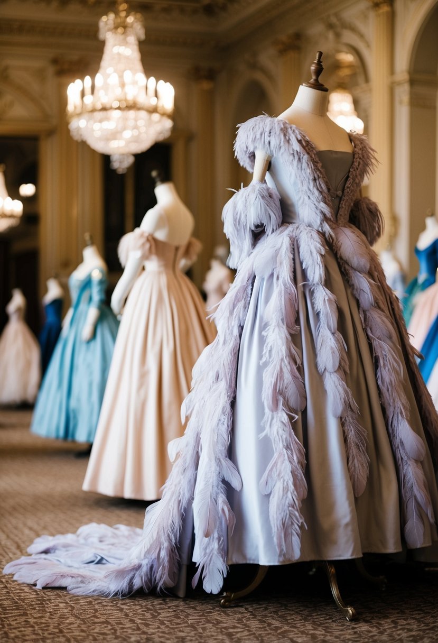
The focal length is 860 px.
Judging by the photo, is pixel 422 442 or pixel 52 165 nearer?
pixel 422 442

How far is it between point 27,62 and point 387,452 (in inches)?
374

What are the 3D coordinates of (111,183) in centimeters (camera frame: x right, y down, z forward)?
(-140, -179, 1112)

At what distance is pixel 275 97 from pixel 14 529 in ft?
24.5

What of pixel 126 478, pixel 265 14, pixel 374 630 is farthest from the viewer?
pixel 265 14

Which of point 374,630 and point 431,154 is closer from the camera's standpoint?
point 374,630

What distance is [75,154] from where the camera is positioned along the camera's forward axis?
10.9 metres

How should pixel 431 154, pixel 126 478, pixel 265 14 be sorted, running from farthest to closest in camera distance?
pixel 265 14 > pixel 431 154 > pixel 126 478

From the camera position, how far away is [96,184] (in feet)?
36.1

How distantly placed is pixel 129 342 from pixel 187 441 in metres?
1.63

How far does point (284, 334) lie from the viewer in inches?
95.3

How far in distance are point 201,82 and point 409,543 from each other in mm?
9660

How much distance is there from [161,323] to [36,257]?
7337 mm

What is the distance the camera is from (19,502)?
165 inches

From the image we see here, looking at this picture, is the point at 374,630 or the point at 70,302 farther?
the point at 70,302

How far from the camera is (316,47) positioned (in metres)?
9.30

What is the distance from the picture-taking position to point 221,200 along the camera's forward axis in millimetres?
11289

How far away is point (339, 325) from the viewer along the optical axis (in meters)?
2.55

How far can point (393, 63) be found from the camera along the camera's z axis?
314 inches

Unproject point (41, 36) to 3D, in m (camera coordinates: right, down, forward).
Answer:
(-2.21, -3.55, 10.70)

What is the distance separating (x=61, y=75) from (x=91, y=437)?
6.63 metres

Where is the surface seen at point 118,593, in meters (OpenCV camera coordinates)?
(-0.31, 0.83, 2.62)

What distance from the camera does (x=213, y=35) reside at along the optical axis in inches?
438
